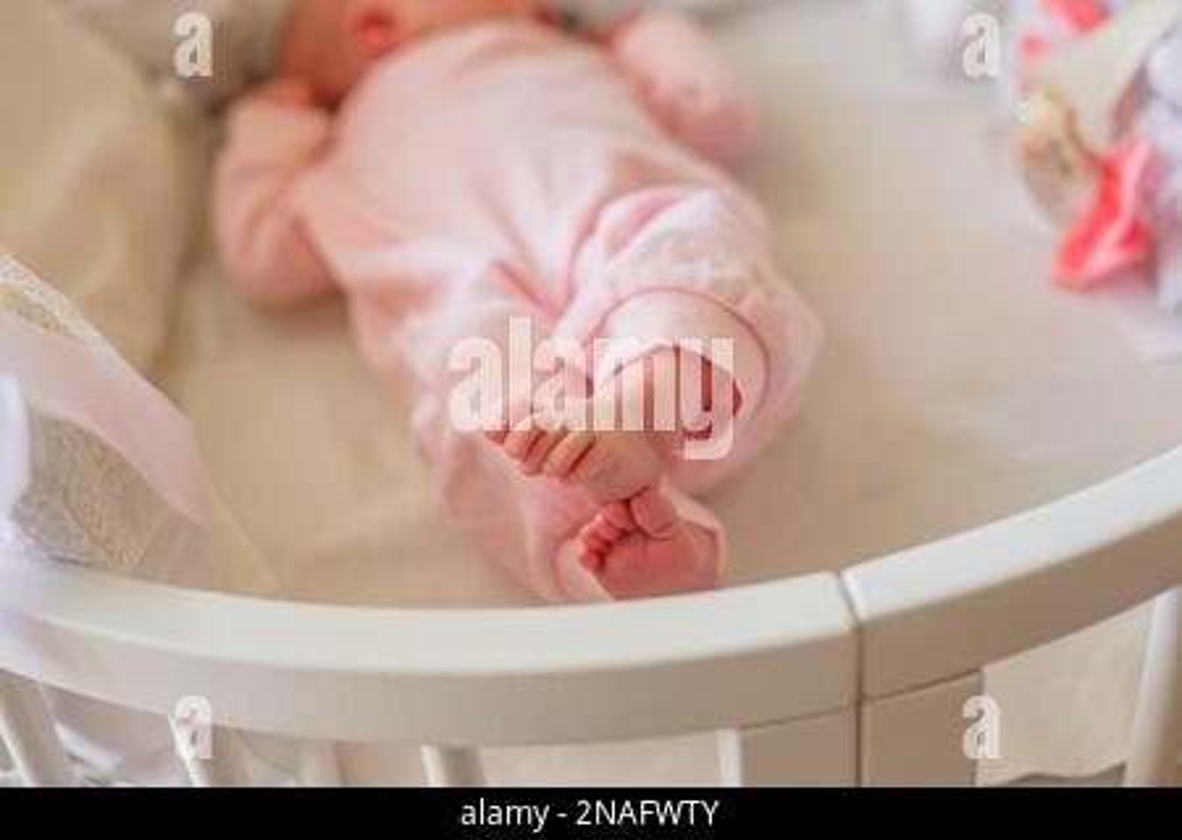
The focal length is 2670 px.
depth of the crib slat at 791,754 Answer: Around 0.872 metres.
